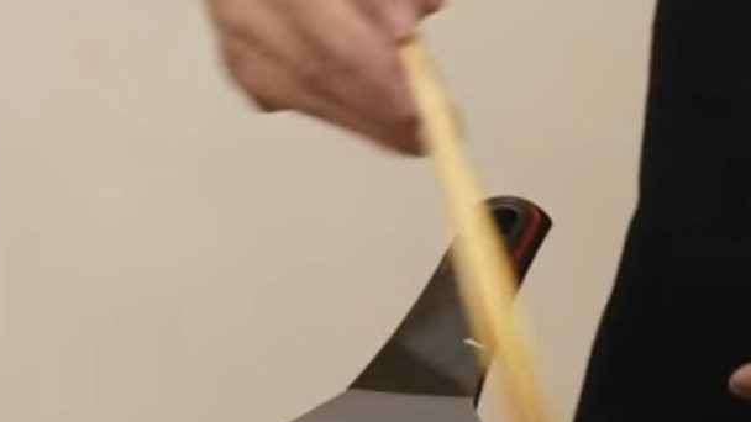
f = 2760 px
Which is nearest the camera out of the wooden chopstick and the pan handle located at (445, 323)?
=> the wooden chopstick
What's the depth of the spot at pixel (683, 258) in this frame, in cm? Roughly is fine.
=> Close to 104 centimeters.
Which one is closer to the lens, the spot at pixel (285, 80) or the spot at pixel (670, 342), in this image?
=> The spot at pixel (285, 80) is nearer the lens.
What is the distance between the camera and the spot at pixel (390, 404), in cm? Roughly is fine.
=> Estimated at 94 centimeters.
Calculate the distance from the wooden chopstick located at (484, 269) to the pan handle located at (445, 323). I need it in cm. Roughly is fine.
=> Estimated: 14 centimeters.
